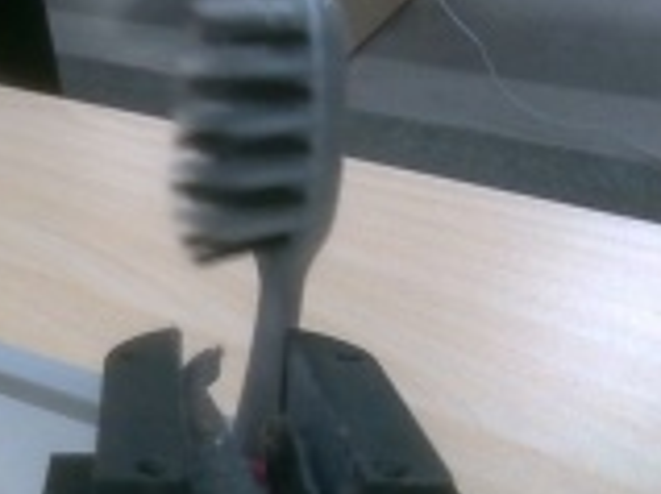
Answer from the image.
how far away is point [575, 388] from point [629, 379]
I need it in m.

0.016 m

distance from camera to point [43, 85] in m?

1.279 m

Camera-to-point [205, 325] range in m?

0.315 m

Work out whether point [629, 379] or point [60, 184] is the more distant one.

point [60, 184]

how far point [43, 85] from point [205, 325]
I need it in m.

1.065 m

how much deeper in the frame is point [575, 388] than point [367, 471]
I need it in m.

0.215 m

